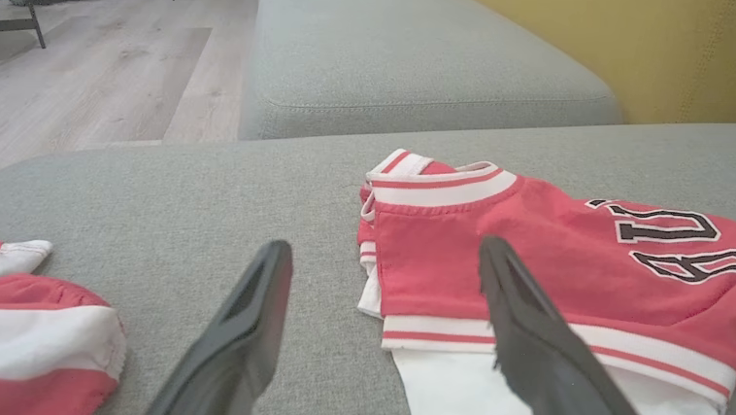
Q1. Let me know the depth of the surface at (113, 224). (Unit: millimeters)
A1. Somewhere near 322mm.

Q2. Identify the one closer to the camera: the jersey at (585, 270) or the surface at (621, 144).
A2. Going with the jersey at (585, 270).

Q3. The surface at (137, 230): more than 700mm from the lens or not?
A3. No.

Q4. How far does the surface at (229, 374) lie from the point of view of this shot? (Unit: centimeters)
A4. It's 7.2cm away.

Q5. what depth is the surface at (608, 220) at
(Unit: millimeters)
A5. The surface at (608, 220) sits about 266mm away.

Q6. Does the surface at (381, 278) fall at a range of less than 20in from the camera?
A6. Yes.

